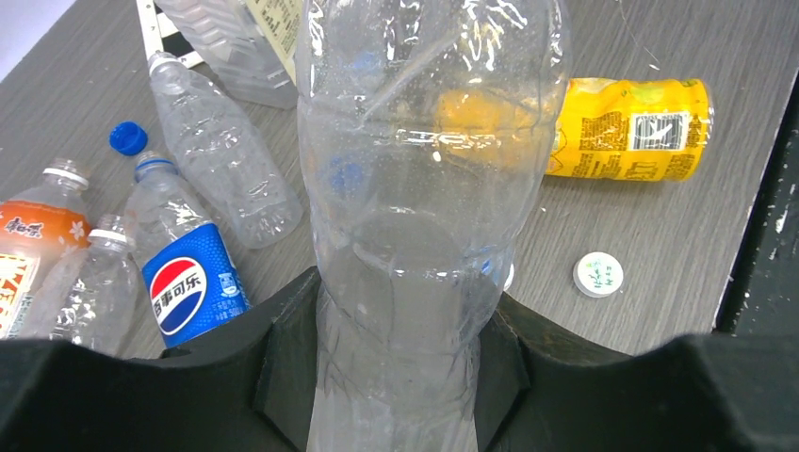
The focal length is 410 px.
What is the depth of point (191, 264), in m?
0.28
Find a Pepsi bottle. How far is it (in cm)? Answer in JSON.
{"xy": [181, 256], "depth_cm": 28.4}
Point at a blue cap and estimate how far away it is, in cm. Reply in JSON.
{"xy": [128, 136], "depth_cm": 37.9}
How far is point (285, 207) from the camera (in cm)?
29.7
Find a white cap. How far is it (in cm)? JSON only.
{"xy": [597, 268], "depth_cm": 27.5}
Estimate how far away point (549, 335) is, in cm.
8.5
